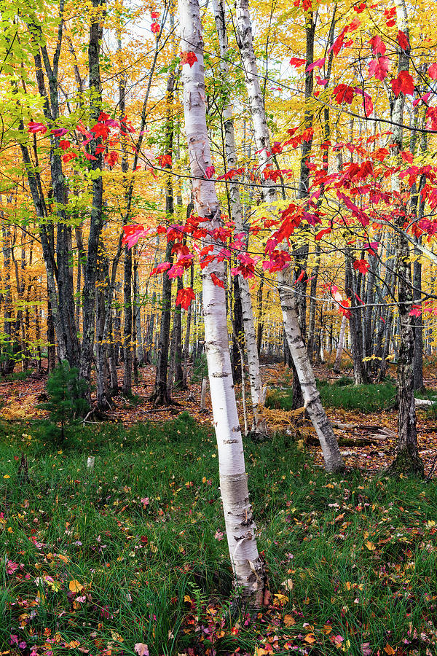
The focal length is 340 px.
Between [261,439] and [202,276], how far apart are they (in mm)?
4785

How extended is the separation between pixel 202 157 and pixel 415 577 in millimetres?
3582

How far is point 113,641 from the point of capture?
2146 mm

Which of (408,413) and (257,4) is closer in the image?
(408,413)

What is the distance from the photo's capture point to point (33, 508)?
364 centimetres

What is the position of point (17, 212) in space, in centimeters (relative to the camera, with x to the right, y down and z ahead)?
(-458, -263, 775)

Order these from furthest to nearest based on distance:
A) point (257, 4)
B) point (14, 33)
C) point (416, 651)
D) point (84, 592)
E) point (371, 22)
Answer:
point (257, 4), point (14, 33), point (371, 22), point (84, 592), point (416, 651)

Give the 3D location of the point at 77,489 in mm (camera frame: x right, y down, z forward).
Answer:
(-1703, 1950, 4105)

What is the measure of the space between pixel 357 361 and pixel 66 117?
11023 millimetres

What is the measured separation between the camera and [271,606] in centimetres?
243

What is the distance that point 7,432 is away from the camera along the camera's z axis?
6.52 m

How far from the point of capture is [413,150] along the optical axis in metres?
7.61

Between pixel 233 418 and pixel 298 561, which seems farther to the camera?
pixel 298 561

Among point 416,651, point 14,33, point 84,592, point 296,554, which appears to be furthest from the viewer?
point 14,33

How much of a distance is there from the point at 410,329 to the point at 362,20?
3653mm

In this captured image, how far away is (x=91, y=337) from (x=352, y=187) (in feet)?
22.6

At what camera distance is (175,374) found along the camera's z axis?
15539 mm

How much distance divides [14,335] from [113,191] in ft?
27.5

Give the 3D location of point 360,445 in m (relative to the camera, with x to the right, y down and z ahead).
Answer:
(2.64, 2.18, 6.30)

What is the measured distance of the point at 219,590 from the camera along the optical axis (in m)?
2.62

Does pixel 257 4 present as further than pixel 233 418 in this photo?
Yes

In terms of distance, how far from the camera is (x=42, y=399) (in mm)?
10266

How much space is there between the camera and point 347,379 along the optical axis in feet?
43.9
